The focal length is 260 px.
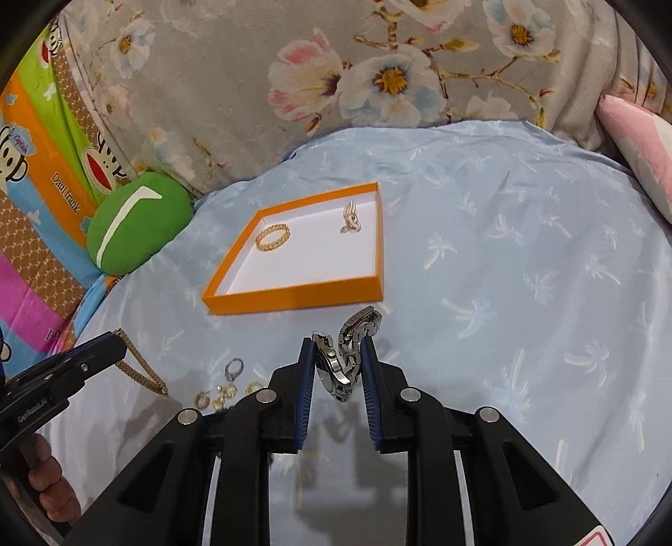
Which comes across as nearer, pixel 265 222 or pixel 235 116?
pixel 265 222

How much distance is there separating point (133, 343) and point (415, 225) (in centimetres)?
44.3

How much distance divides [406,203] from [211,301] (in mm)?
285

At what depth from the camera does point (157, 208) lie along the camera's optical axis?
0.557 m

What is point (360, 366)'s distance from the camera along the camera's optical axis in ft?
0.370

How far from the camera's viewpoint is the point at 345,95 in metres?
0.431

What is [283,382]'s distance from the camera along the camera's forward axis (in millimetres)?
86

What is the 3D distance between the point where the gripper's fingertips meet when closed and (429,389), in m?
0.081

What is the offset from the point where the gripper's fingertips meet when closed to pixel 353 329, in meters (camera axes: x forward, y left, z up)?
(0.007, -0.007, 0.011)

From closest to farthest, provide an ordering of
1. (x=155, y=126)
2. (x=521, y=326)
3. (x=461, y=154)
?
(x=521, y=326) → (x=461, y=154) → (x=155, y=126)

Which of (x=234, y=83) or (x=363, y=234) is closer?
(x=363, y=234)

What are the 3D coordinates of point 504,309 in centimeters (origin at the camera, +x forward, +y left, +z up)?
(18.5, -14.0, -2.3)

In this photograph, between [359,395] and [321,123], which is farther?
[321,123]

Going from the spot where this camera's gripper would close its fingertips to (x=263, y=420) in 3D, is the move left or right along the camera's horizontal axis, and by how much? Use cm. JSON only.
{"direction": "left", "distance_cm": 2.4}

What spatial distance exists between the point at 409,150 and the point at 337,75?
216mm

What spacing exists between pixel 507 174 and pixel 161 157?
79.8cm

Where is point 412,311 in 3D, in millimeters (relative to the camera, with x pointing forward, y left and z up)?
(218, -65, -25)

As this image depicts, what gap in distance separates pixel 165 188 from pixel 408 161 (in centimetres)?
63.7

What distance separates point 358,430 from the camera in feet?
0.515

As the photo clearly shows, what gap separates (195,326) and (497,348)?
32.6 centimetres

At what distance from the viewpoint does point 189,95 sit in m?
0.409

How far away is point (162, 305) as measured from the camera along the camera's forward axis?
1.159 feet

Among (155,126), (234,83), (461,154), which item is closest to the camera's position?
(461,154)

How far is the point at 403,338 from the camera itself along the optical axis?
0.201 metres

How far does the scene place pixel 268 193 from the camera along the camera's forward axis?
0.510 m

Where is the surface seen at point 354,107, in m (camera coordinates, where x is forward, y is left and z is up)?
(0.454, -0.035, 0.365)

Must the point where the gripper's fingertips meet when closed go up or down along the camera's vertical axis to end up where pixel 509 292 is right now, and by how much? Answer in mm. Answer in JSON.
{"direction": "up", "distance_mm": 27}
